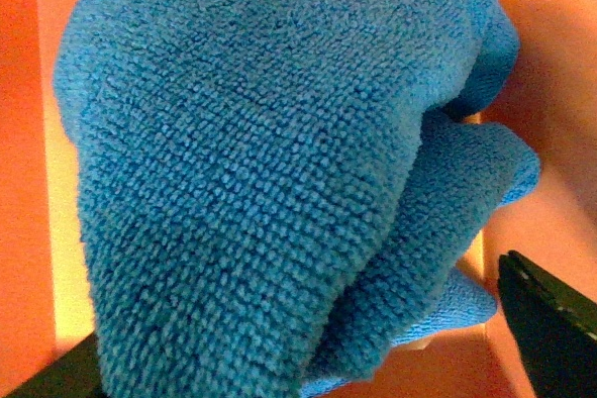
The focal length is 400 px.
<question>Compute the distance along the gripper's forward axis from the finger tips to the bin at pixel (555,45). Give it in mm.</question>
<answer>63 millimeters</answer>
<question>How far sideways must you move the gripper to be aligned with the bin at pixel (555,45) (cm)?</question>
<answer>7.4 centimeters right</answer>
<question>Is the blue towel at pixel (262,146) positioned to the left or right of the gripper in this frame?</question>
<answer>Left</answer>
